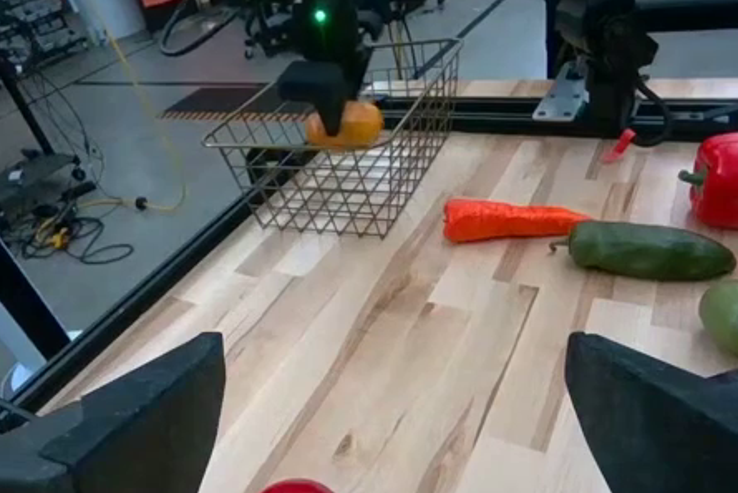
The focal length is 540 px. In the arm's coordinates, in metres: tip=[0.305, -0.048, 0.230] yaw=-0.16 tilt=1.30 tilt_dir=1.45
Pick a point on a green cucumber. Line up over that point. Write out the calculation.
Green cucumber: pixel (649, 253)
Spot straight below the gripper: below the image
Error right in the image ≈ 0.204 m
Error up in the image ≈ 0.278 m
Image right, in the arm's axes = (cos(yaw), sin(yaw)) = (cos(-0.16), sin(-0.16)) = (0.987, -0.159)
Image up, in the arm's axes = (-sin(yaw), cos(yaw)) = (0.159, 0.987)
Move = error right × image right + error up × image up = 0.204 × (0.987, -0.159) + 0.278 × (0.159, 0.987) = (0.246, 0.242) m
New position = tip + move = (0.305, -0.048) + (0.246, 0.242) = (0.551, 0.194) m
Distance to move = √(0.246² + 0.242²) = 0.345 m
Lined up to begin with (within 0.02 m)? 0.345 ≥ 0.02, so no
